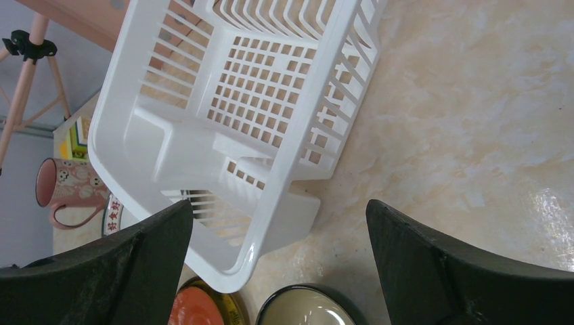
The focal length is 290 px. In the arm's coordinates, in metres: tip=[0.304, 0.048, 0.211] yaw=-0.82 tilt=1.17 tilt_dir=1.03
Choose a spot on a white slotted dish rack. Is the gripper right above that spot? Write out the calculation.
White slotted dish rack: at (222, 125)
Going straight down, the gripper lands at: (383, 217)
Error right in the image ≈ -0.224 m
Error up in the image ≈ 0.141 m
Image right, in the arm's axes = (cos(yaw), sin(yaw)) = (cos(-0.82), sin(-0.82)) = (0.682, -0.731)
Image up, in the arm's axes = (-sin(yaw), cos(yaw)) = (0.731, 0.682)
Move = error right × image right + error up × image up = -0.224 × (0.682, -0.731) + 0.141 × (0.731, 0.682) = (-0.050, 0.260) m
Target = tip + move = (0.304, 0.048) + (-0.050, 0.260) = (0.254, 0.308) m
Distance to move = √((-0.050)² + 0.260²) = 0.265 m
Lined up (within 0.02 m)? 0.265 ≥ 0.02, so no
